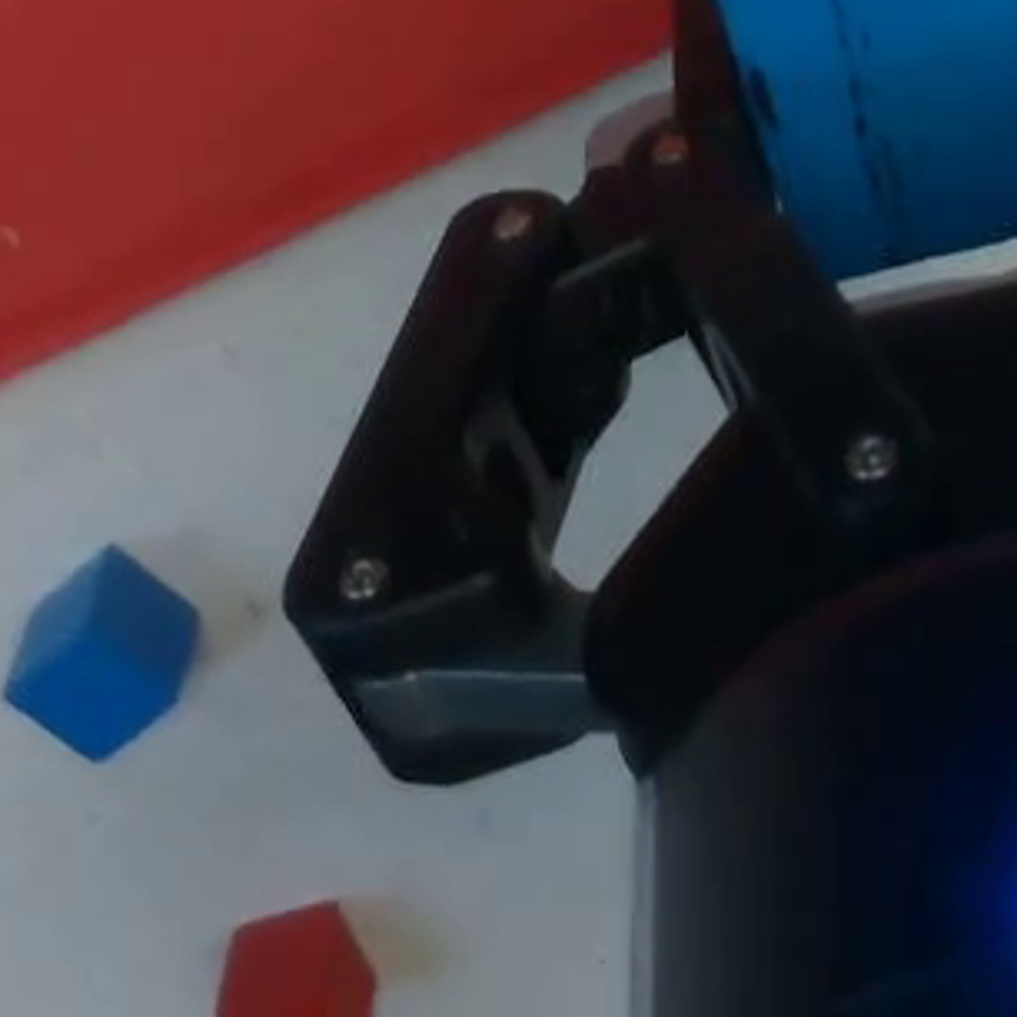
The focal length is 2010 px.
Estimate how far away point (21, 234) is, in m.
0.417
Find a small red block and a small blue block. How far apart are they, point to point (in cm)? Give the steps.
Small red block: pixel (300, 965), depth ≈ 49.8 cm
Small blue block: pixel (108, 643), depth ≈ 43.5 cm
Difference across the image ≈ 9.6 cm
Depth difference = 49.8 - 43.5 = 6.3 cm
Straight-line distance = √(difference across the image² + depth difference²) = √(9.6² + 6.3²) = 11.5 cm
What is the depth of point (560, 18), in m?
0.398
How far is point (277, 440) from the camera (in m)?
0.445
